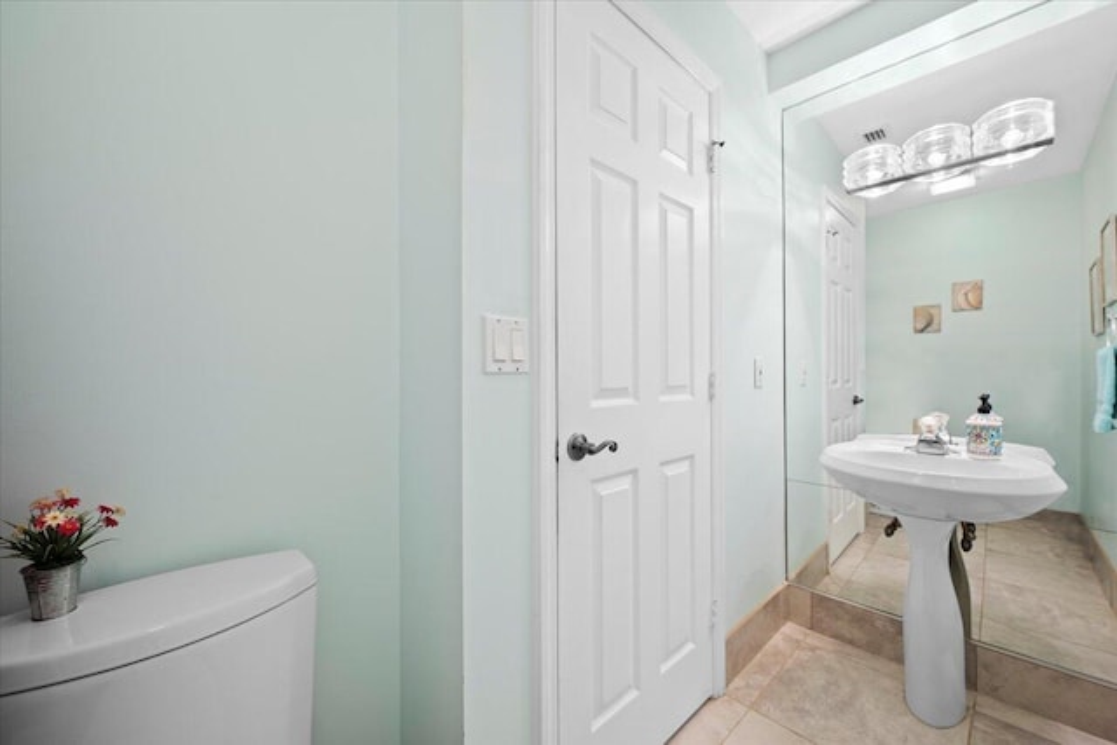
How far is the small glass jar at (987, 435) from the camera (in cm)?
156.9
